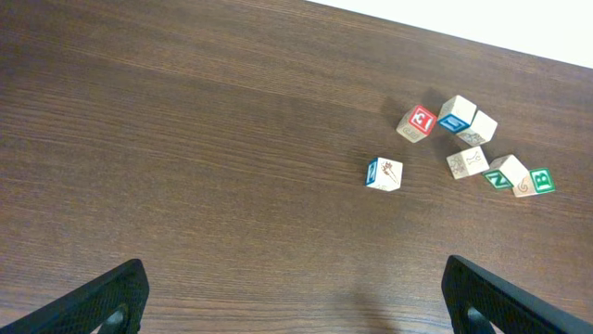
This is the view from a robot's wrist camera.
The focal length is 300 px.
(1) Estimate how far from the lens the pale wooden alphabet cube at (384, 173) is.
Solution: 34.2 centimetres
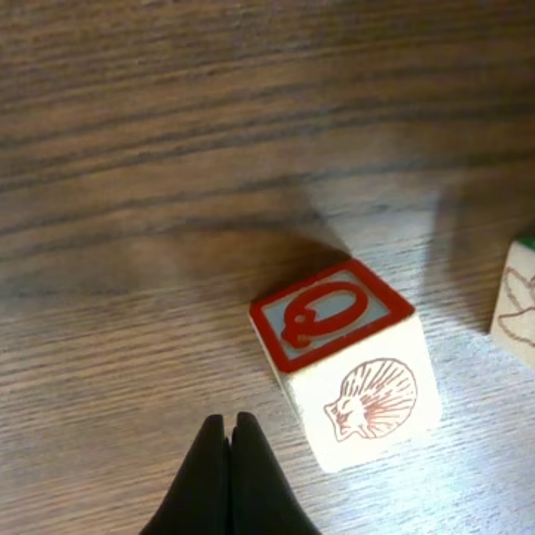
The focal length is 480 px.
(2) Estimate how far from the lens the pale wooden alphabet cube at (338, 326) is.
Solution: 9.9 centimetres
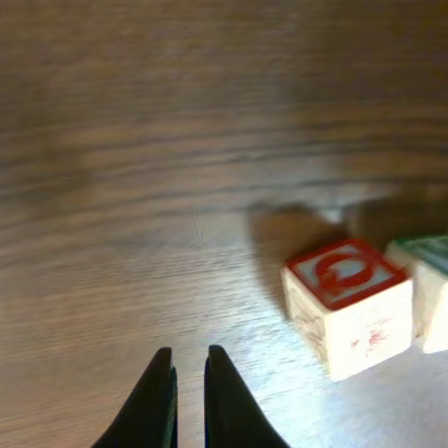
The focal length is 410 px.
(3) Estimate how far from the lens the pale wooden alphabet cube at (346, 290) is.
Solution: 12.5 centimetres
